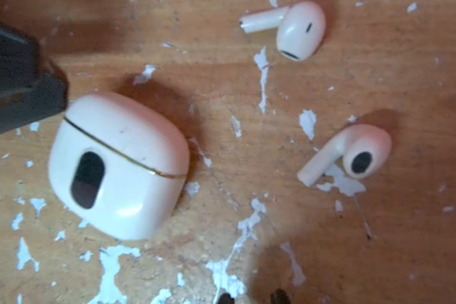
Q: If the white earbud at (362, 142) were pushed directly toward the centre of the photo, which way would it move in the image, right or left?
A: left
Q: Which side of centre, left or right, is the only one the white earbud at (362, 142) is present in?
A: right
